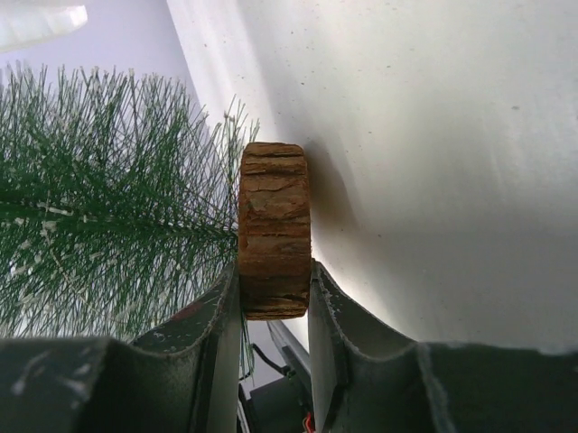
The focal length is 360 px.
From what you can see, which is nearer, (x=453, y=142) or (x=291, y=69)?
(x=453, y=142)

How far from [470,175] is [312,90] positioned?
0.268 feet

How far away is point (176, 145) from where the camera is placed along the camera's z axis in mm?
162

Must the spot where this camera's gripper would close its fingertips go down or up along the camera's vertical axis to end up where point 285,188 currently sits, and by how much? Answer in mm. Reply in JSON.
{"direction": "up", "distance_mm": 32}

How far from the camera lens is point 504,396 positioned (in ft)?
0.101

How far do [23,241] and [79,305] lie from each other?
0.122 feet

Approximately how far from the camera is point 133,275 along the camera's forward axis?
16.5cm

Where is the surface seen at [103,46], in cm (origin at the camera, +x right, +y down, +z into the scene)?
(-35.8, -33.4, 67.5)

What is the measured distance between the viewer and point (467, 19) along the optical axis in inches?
2.51

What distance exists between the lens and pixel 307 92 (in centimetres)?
14.6

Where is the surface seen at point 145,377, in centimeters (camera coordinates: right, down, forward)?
(-1.6, 1.8, 4.0)

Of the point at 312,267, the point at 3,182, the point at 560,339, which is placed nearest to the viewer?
the point at 560,339

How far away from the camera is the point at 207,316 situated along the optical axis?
8.7 cm

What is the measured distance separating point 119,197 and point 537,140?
15.6cm

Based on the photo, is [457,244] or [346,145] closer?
[457,244]

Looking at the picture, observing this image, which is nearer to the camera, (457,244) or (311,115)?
(457,244)

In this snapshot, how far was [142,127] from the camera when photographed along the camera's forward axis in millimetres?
161

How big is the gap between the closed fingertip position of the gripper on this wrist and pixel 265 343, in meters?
0.622

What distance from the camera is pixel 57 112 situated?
0.507 ft

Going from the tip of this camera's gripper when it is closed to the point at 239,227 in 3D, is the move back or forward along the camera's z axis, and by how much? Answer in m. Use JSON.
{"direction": "back", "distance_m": 0.023}

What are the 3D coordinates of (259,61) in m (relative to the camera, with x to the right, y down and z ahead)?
(-0.016, -0.088, 0.197)

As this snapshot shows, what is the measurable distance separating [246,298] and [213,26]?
26.0 cm

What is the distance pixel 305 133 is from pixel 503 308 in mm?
111

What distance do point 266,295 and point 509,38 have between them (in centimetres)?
10.2

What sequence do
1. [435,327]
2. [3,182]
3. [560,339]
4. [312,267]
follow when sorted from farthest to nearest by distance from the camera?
[3,182], [312,267], [435,327], [560,339]

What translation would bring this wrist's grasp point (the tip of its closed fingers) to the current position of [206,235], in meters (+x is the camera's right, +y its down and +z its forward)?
(-0.035, -0.012, 0.019)

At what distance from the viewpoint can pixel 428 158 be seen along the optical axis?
0.087 metres
